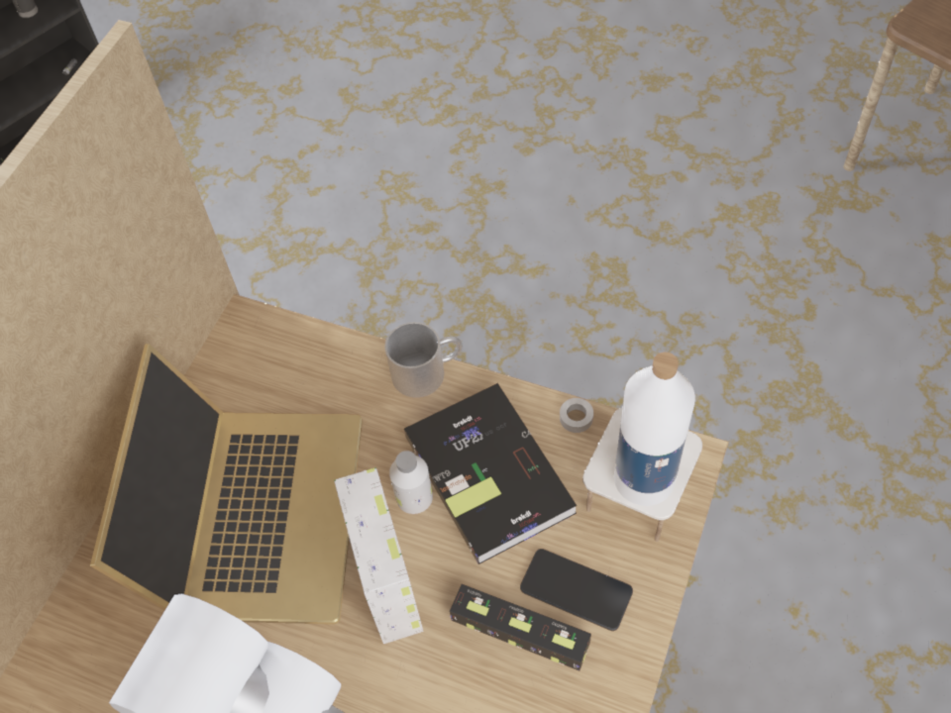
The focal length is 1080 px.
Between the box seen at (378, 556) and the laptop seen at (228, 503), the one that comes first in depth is the box.
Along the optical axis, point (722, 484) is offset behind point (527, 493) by 0.73m.
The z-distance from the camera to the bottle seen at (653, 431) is 1.36m.
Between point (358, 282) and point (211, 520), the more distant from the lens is point (358, 282).
